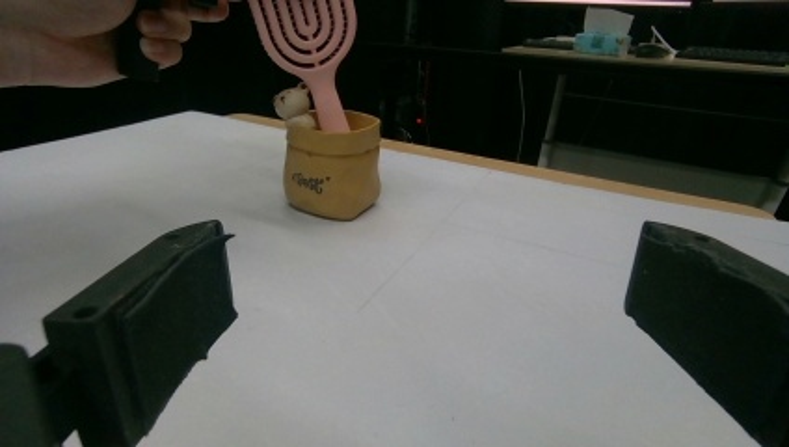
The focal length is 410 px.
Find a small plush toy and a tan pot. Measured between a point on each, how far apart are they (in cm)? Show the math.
Small plush toy: at (291, 99), depth ≈ 31.2 cm
Tan pot: at (330, 176), depth ≈ 32.0 cm
Gap across the image ≈ 6.5 cm
Depth gap = 32.0 − 31.2 = 0.8 cm
Total distance = √(gap across the image² + depth gap²) = √(6.5² + 0.8²) = 6.5 cm
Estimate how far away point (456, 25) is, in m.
1.591
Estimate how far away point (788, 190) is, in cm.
126.6
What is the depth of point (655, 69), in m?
0.958
